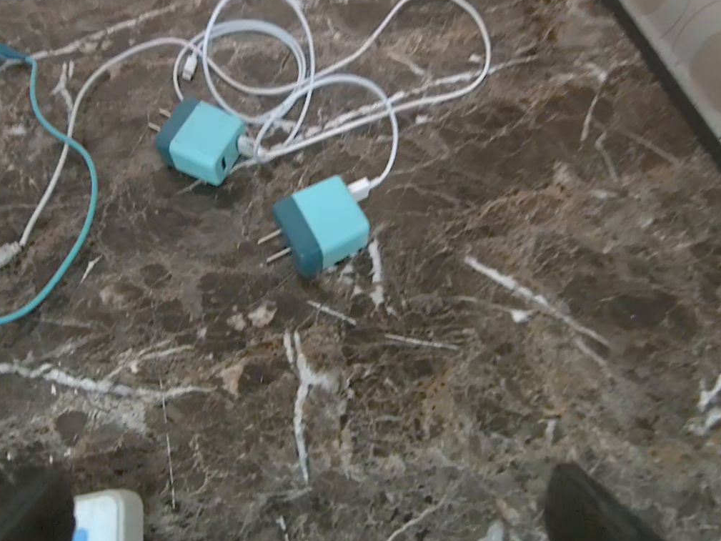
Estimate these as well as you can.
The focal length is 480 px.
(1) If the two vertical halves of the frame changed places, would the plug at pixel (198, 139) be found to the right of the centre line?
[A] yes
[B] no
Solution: A
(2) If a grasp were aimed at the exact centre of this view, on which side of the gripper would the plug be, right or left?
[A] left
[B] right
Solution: A
